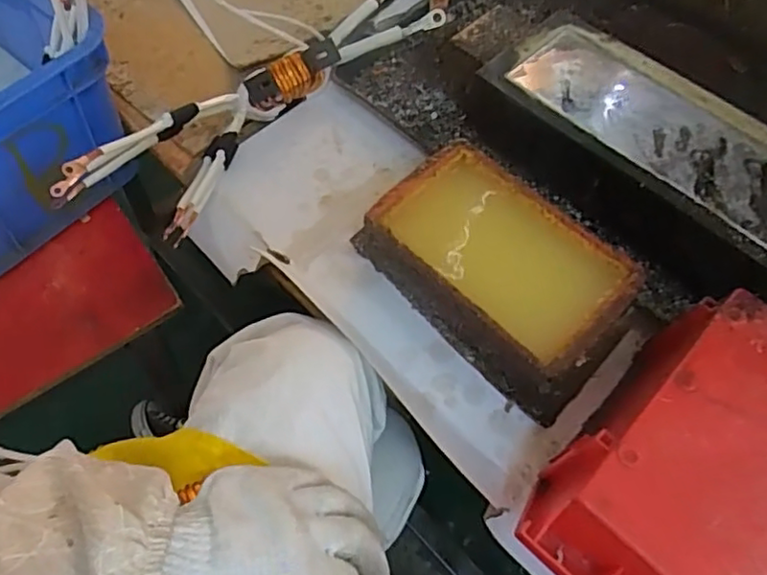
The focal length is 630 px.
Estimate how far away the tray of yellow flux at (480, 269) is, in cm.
54.0
